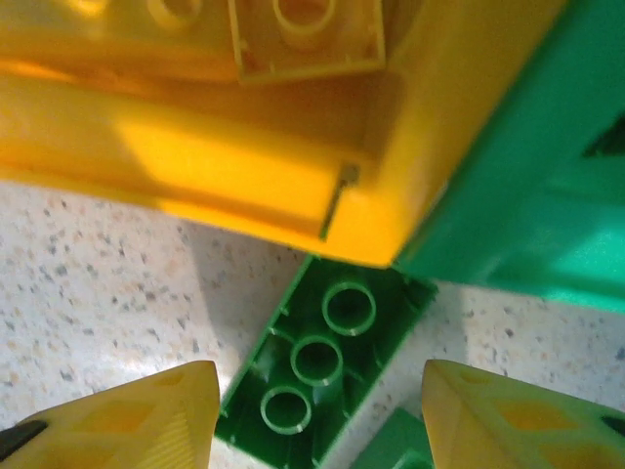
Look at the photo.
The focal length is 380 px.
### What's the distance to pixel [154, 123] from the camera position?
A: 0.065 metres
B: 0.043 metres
A

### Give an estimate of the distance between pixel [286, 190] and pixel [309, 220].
0.008 metres

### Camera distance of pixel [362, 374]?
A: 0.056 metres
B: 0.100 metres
B

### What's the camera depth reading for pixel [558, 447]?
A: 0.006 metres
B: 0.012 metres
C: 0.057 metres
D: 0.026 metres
C

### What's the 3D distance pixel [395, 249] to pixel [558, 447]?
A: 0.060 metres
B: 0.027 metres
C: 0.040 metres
C

